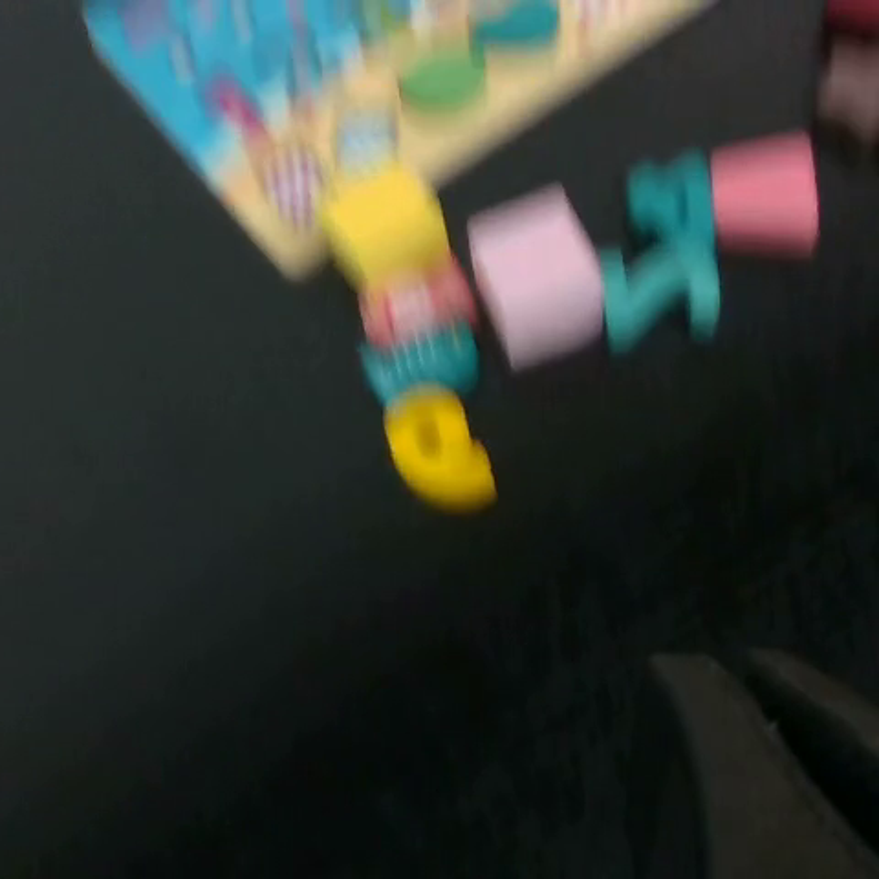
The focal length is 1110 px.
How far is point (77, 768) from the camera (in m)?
0.350
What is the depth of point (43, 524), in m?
0.386
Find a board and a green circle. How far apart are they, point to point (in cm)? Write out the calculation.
Board: at (279, 96), depth ≈ 42.5 cm
Green circle: at (445, 81), depth ≈ 40.9 cm
Difference in the image plane ≈ 6.1 cm
Depth difference = 42.5 − 40.9 = 1.6 cm
Straight-line distance = √(difference in the image plane² + depth difference²) = √(6.1² + 1.6²) = 6.3 cm
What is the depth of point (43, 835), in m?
0.344
